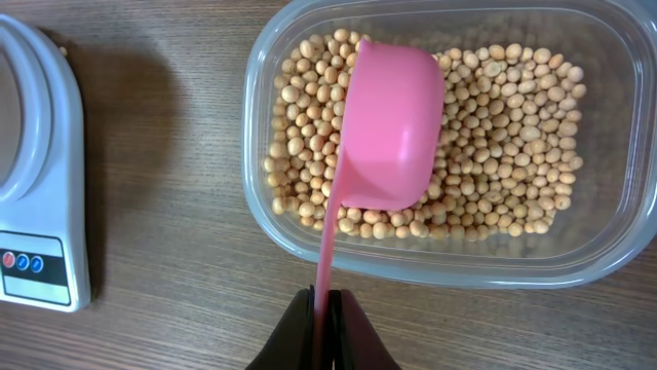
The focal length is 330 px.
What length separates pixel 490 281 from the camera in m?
0.130

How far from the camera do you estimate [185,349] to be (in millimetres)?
246

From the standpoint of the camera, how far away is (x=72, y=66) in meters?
0.253

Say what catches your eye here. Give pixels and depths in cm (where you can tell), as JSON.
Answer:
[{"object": "pink scoop", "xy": [389, 127]}, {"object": "clear tub", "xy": [431, 261]}, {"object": "beans", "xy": [513, 154], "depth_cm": 15.8}]

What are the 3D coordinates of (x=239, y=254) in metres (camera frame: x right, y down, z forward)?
(-0.059, 0.048, 0.231)

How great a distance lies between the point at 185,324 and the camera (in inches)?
9.62

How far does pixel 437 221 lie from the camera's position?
0.513 ft

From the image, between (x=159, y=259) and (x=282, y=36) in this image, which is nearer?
(x=282, y=36)

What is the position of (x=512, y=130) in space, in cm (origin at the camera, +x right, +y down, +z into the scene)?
(9.1, -2.6, 15.9)

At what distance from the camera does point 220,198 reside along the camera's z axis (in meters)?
0.232

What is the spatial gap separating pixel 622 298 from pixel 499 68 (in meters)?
0.144

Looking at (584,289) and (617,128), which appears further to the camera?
(584,289)

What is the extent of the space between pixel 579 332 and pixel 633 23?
16.1cm

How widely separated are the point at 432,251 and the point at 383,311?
8.6cm

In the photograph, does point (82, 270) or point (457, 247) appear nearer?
point (457, 247)

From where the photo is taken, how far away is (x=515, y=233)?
0.510ft

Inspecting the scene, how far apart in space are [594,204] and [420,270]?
76 millimetres

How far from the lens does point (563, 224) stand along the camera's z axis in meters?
0.144
